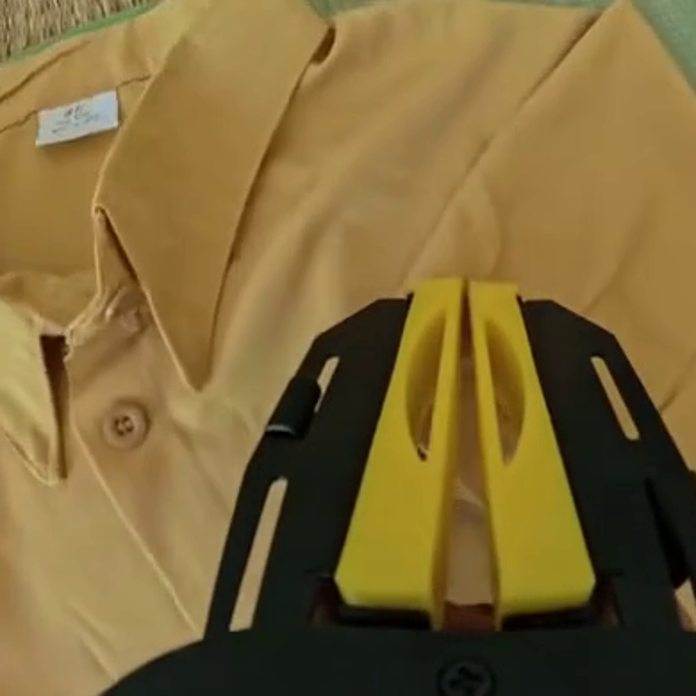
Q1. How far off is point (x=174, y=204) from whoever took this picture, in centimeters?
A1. 19.4 centimeters

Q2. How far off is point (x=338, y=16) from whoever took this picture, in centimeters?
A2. 24.0 centimeters

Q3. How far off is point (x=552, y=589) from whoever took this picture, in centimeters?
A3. 6.0 centimeters

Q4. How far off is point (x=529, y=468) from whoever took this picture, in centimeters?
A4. 7.6 centimeters

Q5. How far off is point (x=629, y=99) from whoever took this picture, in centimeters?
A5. 25.4 centimeters

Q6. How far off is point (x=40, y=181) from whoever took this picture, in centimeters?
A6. 22.6 centimeters

